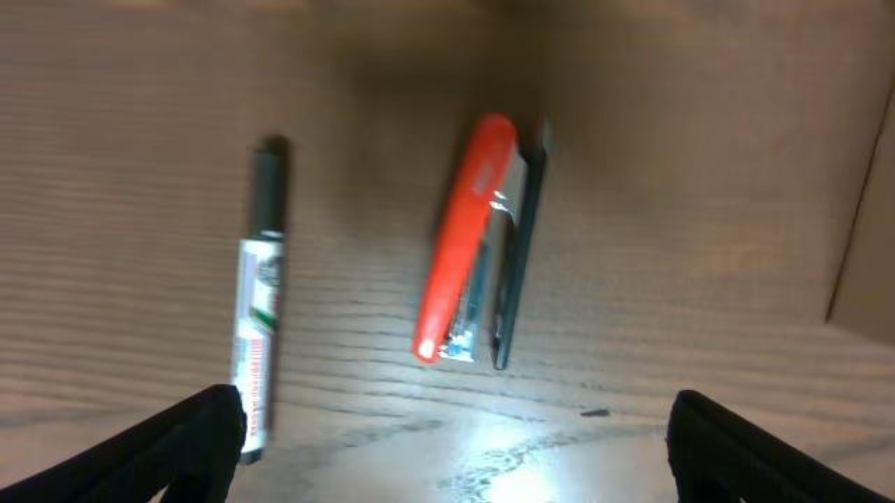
Check which is nearer my gripper tips — the box cutter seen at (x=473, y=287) or the black-and-white marker pen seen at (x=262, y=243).
A) the black-and-white marker pen
B) the box cutter
B)
